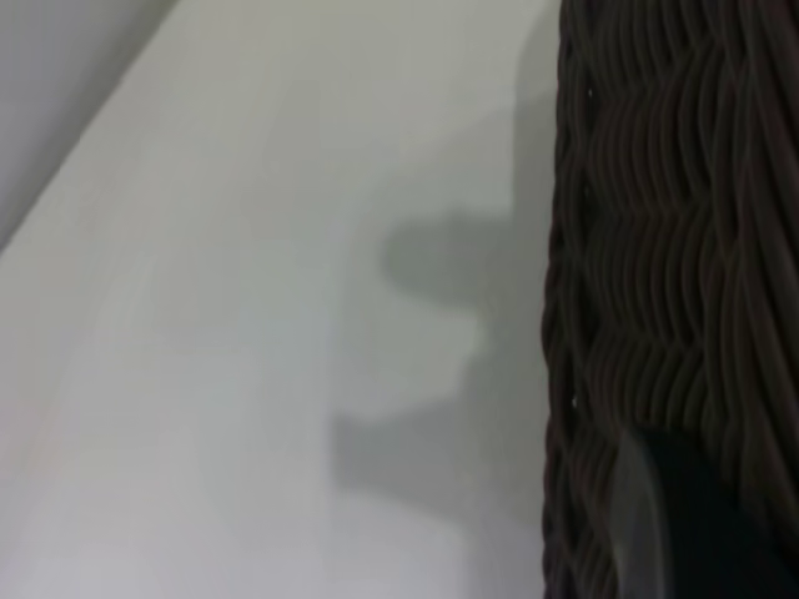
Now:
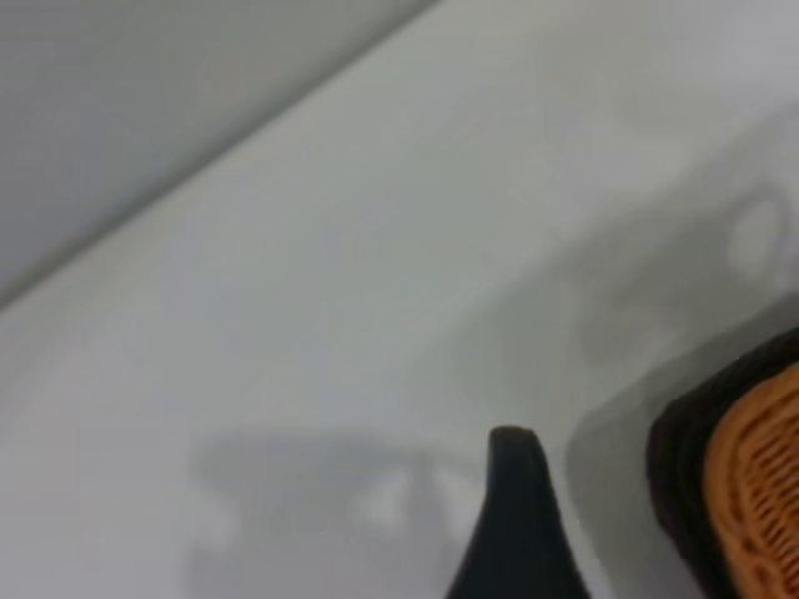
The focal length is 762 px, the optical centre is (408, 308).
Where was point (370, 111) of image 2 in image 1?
out of view
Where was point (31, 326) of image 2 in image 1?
[49, 266]
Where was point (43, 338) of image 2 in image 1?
[68, 279]
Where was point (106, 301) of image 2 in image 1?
[131, 204]
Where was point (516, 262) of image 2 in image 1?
out of view
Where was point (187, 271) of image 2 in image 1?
[226, 126]
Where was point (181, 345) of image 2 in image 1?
[251, 240]
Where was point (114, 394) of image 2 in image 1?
[184, 334]
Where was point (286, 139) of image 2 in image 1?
out of view
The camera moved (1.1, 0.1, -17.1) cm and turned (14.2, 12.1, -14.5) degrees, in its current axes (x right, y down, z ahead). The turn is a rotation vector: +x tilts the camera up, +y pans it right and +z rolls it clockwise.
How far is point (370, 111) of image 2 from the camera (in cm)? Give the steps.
Same point in image 1: out of view, so can't triangulate
Estimated depth ≈ 48.5 cm
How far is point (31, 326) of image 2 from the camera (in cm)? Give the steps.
Same point in image 1: (49, 266)
Lens distortion: small
Corrected for the turn = (49, 266) rotated by (-14.2, -12.1, 14.5) degrees = (-172, 338)
Shift in x = -172 - 31 = -203 px
Pixels from centre = -172 - 408 = -580 px
Depth = (focal length × move right - pixels from centre × move ahead) / shift = (762 × 1.1 - (-580) × (-17.1)) / (-203) = (838.2 - 9918) / (-203) = -9079.8 / (-203) = 44.7 cm
